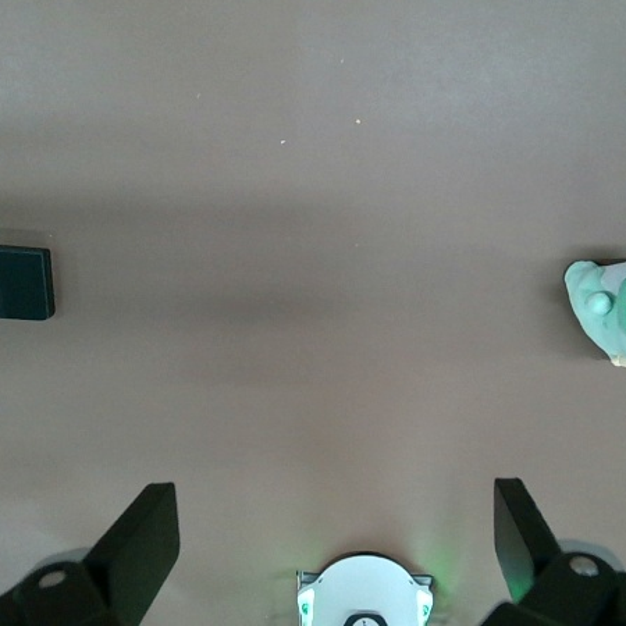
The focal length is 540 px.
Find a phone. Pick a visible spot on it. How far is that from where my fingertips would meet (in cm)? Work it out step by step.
Where the fingertips would meet: pixel (336, 490), depth ≈ 16.4 cm
Phone: pixel (15, 281), depth ≈ 59.8 cm
Ahead = object depth - fingertip depth = 59.8 - 16.4 = 43.4 cm
Right of the fingertips ≈ -38.8 cm
Down from the fingertips ≈ -7.4 cm
Total distance = sqrt(ahead^2 + right^2 + down^2) = sqrt(43.4^2 + (-38.8)^2 + (-7.4)^2) = 58.7 cm
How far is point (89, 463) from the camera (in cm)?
68.8
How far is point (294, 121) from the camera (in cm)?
56.9
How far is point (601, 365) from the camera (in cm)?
65.7
